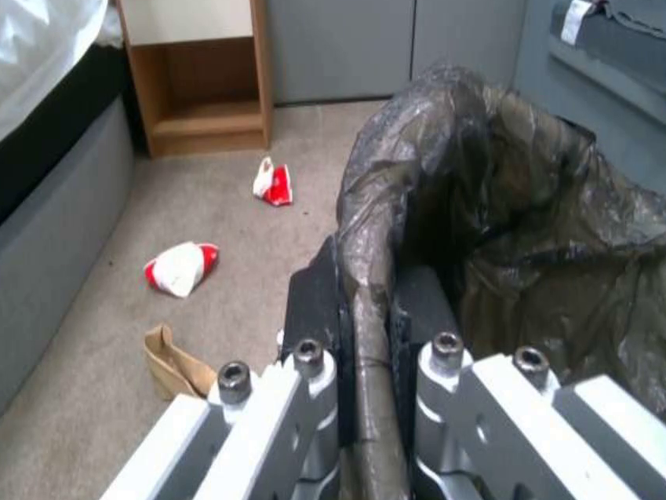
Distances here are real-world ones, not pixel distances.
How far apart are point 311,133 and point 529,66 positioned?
2.648ft

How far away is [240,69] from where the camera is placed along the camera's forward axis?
56.82 inches

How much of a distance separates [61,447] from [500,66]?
1.600m

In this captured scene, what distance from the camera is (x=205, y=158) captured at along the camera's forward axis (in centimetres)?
127.4

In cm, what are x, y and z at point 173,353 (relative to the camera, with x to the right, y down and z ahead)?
(-27.5, 13.4, 65.9)

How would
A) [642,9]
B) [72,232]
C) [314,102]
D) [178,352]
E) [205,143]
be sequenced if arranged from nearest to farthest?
[178,352]
[72,232]
[642,9]
[205,143]
[314,102]

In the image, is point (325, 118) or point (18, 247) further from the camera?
point (325, 118)

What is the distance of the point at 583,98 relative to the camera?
1138mm

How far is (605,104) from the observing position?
1.049 metres

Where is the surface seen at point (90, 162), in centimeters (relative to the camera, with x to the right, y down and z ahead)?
(-58.6, -15.8, 91.2)

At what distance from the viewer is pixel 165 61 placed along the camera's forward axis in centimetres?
136.1

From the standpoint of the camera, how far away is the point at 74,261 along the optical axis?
32.84 inches

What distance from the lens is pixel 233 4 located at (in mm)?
1092

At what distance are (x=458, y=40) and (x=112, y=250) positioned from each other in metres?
1.284

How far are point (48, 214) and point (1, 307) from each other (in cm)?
17.0

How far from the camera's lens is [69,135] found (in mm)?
869

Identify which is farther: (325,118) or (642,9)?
(325,118)
